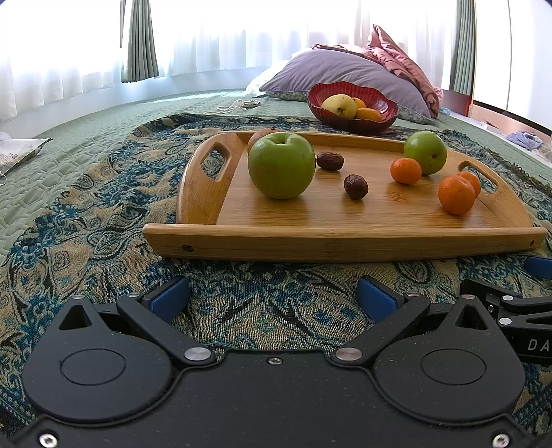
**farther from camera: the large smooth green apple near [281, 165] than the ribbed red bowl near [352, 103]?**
Nope

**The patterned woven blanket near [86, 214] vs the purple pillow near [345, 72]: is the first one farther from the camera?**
Nope

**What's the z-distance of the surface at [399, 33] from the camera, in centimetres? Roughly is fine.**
About 123 centimetres

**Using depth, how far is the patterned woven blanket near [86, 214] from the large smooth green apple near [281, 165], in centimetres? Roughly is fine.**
About 20 centimetres

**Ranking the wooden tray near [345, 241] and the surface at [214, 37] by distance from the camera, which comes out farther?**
The surface at [214, 37]

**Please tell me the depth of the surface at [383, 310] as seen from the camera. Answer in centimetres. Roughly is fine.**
About 10 centimetres

